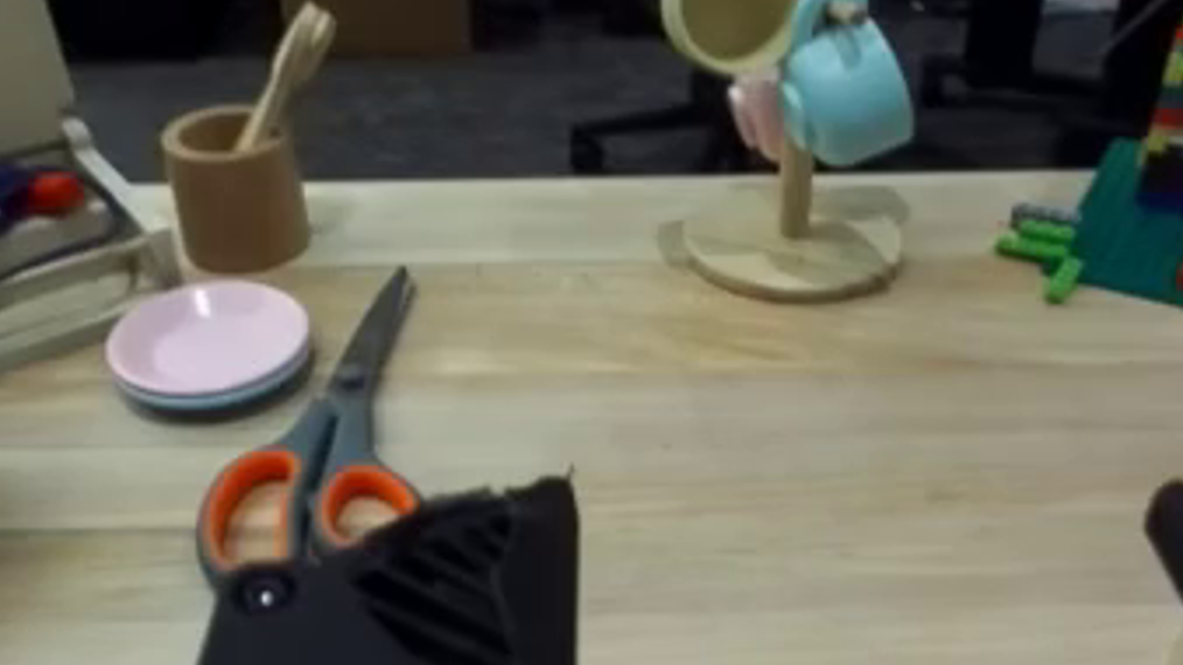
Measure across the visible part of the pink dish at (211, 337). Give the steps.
Physical size: about 8.0 cm
Edges: (110, 337), (306, 337)
Apparent size = 306 - 110 = 196 px
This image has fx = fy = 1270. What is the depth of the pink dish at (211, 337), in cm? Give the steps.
Depth = focal length * physical size / apparent size = 1270 * 8.0 / 196 = 51.8 cm
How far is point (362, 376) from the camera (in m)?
0.51
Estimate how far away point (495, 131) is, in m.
2.78
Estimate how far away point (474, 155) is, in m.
2.69
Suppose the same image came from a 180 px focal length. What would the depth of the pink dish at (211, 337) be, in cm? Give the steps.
Depth = focal length * physical size / apparent size = 180 * 8.0 / 196 = 7.3 cm
